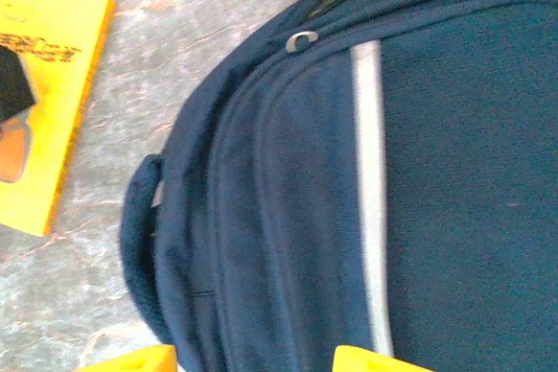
Moving the yellow book at (56, 31) so it sits at the bag at (359, 170): farther from the camera, or closer to the camera? Answer: closer
Which horizontal direction should the yellow book at (56, 31) be moved so that it is in the centre of the image, not off to one side? Answer: right
To line up sideways with the bag at (359, 170), should the gripper move to the left or to the right? Answer: right
Which way in the image, up or down, should the robot move the bag at (359, 170) to put it at the yellow book at (56, 31)? Answer: up
